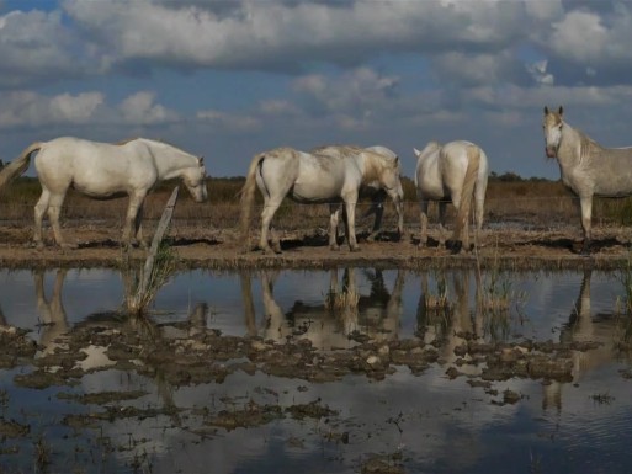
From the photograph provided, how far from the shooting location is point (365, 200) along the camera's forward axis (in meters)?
21.5

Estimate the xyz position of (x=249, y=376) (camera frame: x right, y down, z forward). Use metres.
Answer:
(-0.58, 1.22, 8.07)

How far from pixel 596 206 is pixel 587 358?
1942 centimetres

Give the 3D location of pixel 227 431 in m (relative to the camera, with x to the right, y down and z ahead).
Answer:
(-0.62, 1.37, 6.47)

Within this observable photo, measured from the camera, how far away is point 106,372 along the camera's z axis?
26.8 feet

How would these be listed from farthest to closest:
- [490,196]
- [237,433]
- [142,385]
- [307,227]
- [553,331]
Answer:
[490,196] → [307,227] → [553,331] → [142,385] → [237,433]

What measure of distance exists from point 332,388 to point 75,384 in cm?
214

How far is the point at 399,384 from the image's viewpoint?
7808 millimetres

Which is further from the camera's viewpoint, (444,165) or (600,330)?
(444,165)

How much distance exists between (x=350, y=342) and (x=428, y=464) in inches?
151

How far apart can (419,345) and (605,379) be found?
192cm

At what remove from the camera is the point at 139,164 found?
17.8 m

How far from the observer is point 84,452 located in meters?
5.97

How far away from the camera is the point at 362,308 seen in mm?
12028

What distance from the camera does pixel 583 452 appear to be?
6060 millimetres

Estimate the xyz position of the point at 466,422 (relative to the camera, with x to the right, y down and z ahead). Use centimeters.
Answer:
(110, 136, 671)

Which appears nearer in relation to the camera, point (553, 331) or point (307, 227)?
point (553, 331)

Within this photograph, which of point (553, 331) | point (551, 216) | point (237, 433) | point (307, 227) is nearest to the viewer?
point (237, 433)

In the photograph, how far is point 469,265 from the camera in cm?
1559

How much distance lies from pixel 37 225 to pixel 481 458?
1343cm

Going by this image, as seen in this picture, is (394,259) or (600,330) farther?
(394,259)

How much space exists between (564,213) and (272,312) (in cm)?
1968

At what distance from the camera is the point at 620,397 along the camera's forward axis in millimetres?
7481
